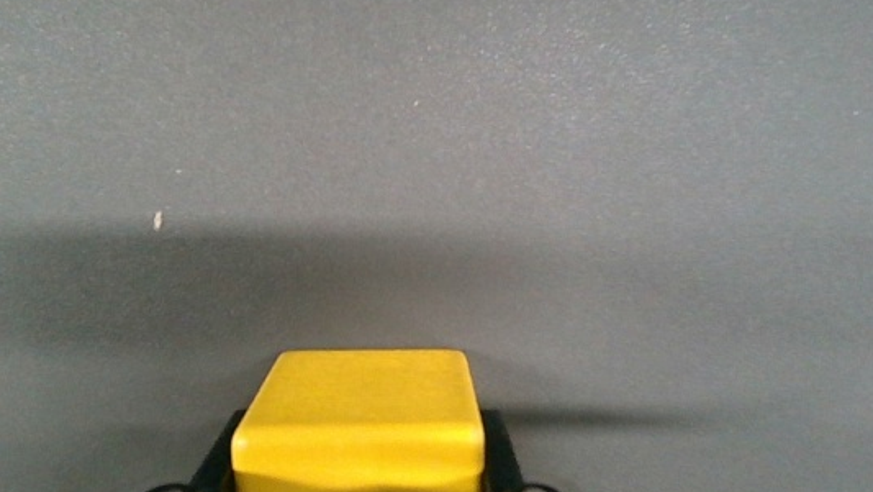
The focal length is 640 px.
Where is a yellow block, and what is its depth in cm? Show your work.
Location: (356, 446)
Edges: (236, 483), (480, 483)
Size in the image = 480 − 236 = 244 px
Real size ≈ 4.7 cm
Depth = focal length × real size / size in the image = 640 × 4.7 / 244 = 12.3 cm
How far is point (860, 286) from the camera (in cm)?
16.5
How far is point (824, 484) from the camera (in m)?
0.17
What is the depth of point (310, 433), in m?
0.12
